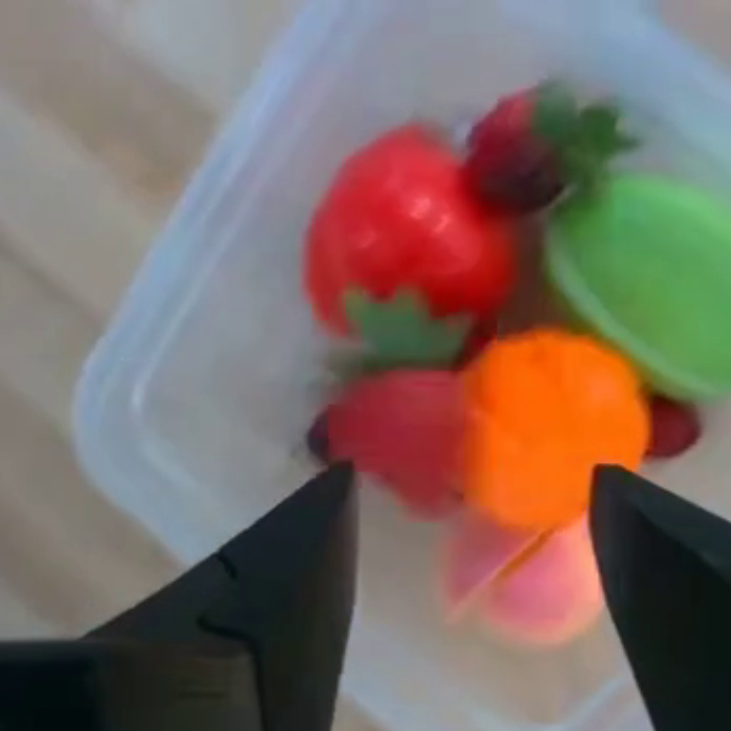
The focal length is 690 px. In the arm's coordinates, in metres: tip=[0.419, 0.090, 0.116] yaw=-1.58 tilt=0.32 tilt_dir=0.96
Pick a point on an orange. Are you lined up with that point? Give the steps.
Orange: pixel (559, 422)
Where the gripper would land: (531, 416)
Gap right in the image ≈ 0.006 m
Gap up in the image ≈ -0.002 m
Image right, in the arm's axes = (cos(yaw), sin(yaw)) = (cos(-1.58), sin(-1.58)) = (-0.009, -1.000)
Image up, in the arm's axes = (-sin(yaw), cos(yaw)) = (1.000, -0.009)
Move = gap right × image right + gap up × image up = 0.006 × (-0.009, -1.000) + (-0.002) × (1.000, -0.009) = (-0.002, -0.006) m
Target = tip + move = (0.419, 0.090) + (-0.002, -0.006) = (0.417, 0.084) m
Length of the move = √((-0.002)² + (-0.006)²) = 0.006 m
Lined up (within 0.02 m)? 0.006 < 0.02, so yes
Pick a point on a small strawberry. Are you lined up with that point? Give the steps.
Small strawberry: pixel (544, 144)
Where the gripper would land: (531, 416)
Gap right in the image ≈ -0.001 m
Gap up in the image ≈ 0.063 m
Image right, in the arm's axes = (cos(yaw), sin(yaw)) = (cos(-1.58), sin(-1.58)) = (-0.009, -1.000)
Image up, in the arm's axes = (-sin(yaw), cos(yaw)) = (1.000, -0.009)
Move = gap right × image right + gap up × image up = -0.001 × (-0.009, -1.000) + 0.063 × (1.000, -0.009) = (0.063, 0.000) m
Target = tip + move = (0.419, 0.090) + (0.063, 0.000) = (0.482, 0.090) m
Length of the move = √(0.063² + 0.000²) = 0.063 m
Lined up (within 0.02 m)? 0.063 ≥ 0.02, so no
